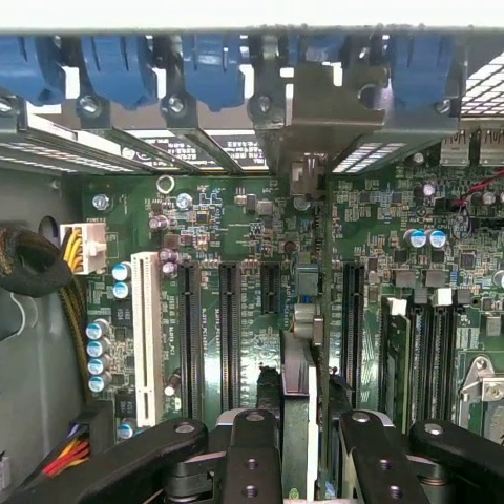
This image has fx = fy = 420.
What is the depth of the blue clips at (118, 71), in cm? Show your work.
Real size ~ 1.3 cm
Endpoints: (87, 74), (152, 68)
Apparent size = sqrt((152 - 87)**2 + (74 - 68)**2) = 65 px
Distance from the camera = focal length * real size / apparent size = 420 * 1.3 / 65 = 8.4 cm
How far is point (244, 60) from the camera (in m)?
0.089
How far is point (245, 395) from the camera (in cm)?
21.3
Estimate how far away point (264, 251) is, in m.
0.207
